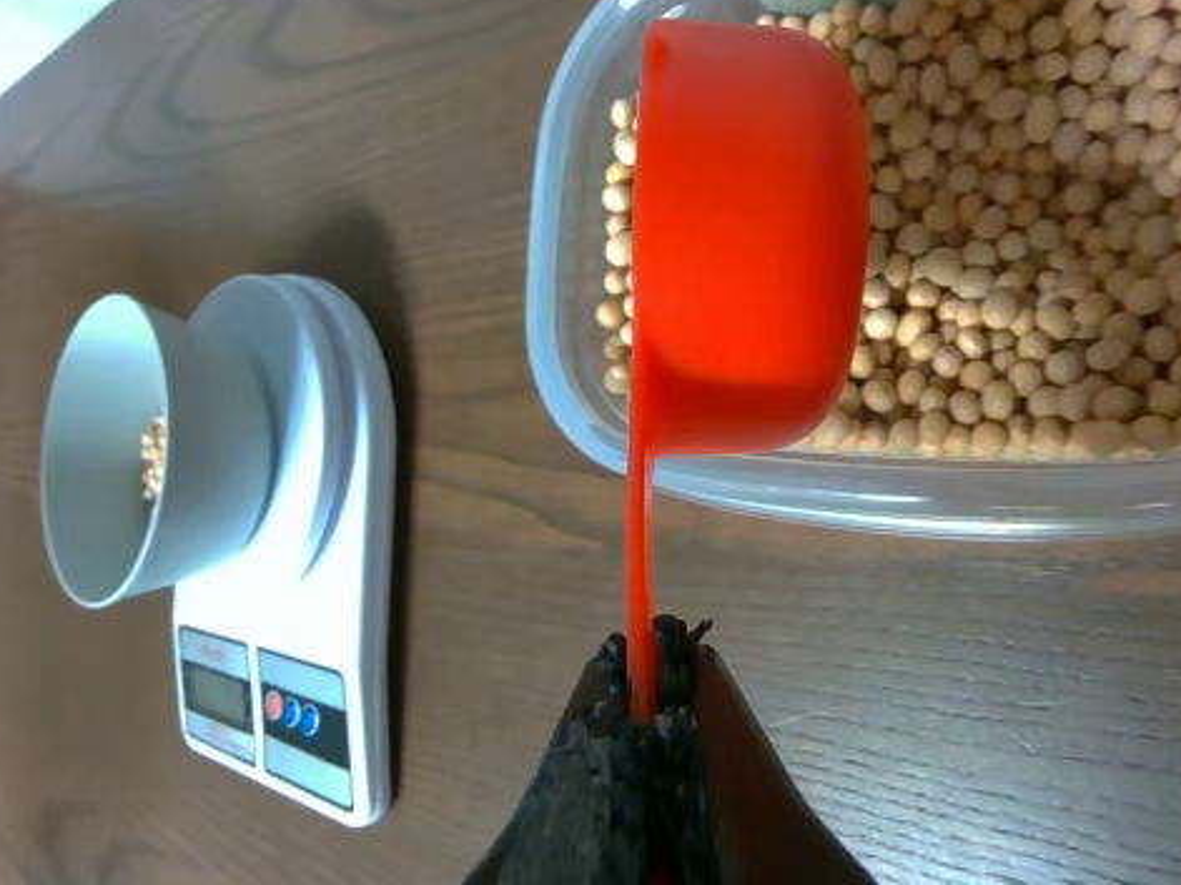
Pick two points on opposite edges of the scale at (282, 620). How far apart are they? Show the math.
True size ≈ 21.9 cm
Opposite edges: (280, 792), (288, 276)
Apparent size = √((288 - 280)² + (792 - 276)²) = 516 px
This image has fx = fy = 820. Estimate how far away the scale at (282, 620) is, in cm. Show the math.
Distance = focal length × true size / apparent size = 820 × 21.9 / 516 = 34.8 cm
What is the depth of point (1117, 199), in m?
0.156
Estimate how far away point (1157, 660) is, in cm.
17.4
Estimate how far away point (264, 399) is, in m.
0.318
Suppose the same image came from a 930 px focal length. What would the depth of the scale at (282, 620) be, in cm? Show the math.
Distance = focal length × true size / apparent size = 930 × 21.9 / 516 = 39.5 cm
